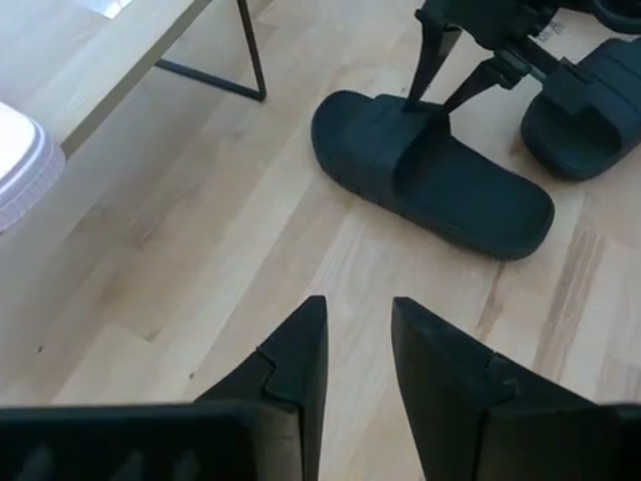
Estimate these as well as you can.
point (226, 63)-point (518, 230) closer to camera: Point (518, 230).
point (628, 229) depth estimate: 380 mm.
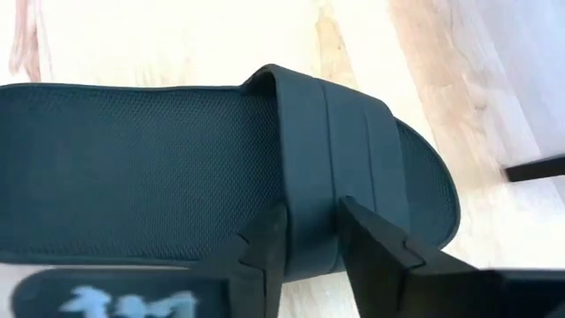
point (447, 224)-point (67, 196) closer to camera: Point (67, 196).
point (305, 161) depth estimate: 103 mm.
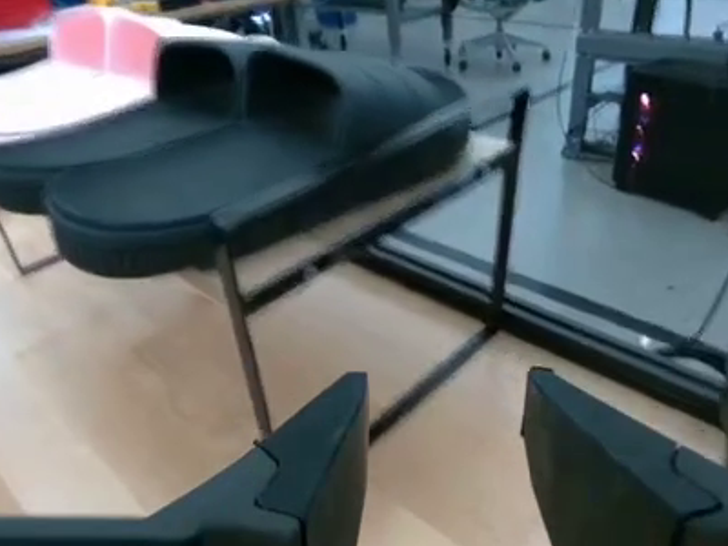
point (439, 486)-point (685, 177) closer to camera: Point (439, 486).
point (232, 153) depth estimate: 281 mm.
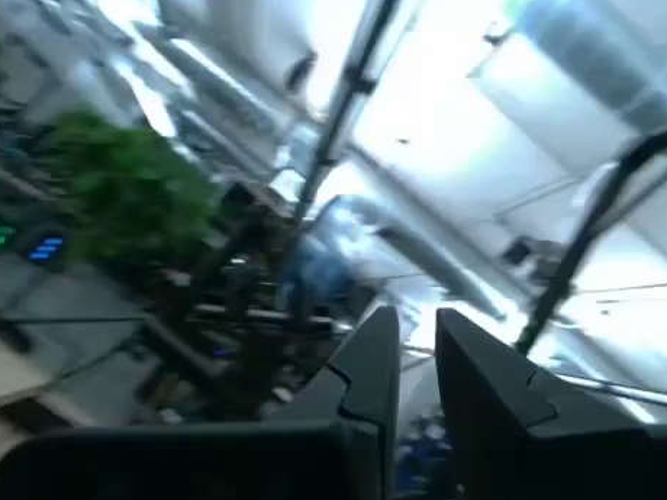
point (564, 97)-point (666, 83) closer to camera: Point (666, 83).
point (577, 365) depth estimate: 3676 mm.
